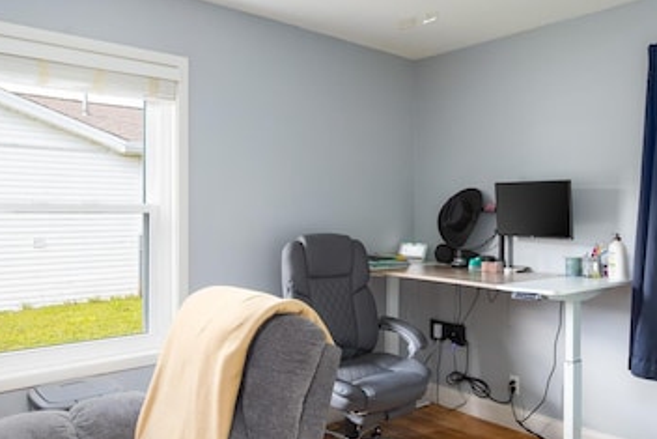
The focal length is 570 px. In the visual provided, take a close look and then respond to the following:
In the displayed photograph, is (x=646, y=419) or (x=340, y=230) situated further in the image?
(x=340, y=230)

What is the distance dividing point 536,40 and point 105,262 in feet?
8.74

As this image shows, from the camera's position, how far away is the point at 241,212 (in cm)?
321

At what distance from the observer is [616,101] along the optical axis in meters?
2.86

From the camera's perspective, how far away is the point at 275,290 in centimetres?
335

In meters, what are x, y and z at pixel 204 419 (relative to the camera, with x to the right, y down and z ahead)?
(-0.34, 0.55, 1.63)

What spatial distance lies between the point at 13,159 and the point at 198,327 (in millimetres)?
1464

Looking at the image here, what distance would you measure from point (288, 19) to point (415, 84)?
1.15 meters

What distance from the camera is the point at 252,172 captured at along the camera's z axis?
3.25 metres

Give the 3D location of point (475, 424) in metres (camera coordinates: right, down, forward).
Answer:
(0.91, 1.26, 3.43)

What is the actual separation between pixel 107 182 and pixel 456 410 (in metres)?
2.51

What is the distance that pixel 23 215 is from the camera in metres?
2.72

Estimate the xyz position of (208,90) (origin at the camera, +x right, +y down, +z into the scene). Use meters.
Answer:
(-0.62, -0.68, 3.07)

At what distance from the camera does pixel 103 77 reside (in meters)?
2.77

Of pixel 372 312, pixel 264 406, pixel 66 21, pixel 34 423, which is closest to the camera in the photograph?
pixel 264 406

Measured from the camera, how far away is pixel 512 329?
11.1 feet

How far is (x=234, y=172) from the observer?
10.4 feet

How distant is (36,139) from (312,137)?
1.44m

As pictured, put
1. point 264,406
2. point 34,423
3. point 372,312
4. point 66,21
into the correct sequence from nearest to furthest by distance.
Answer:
1. point 264,406
2. point 34,423
3. point 66,21
4. point 372,312

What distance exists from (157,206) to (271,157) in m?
0.68

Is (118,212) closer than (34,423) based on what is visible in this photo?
No

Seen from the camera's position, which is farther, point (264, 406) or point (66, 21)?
point (66, 21)

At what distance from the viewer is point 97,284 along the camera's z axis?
2.93 m
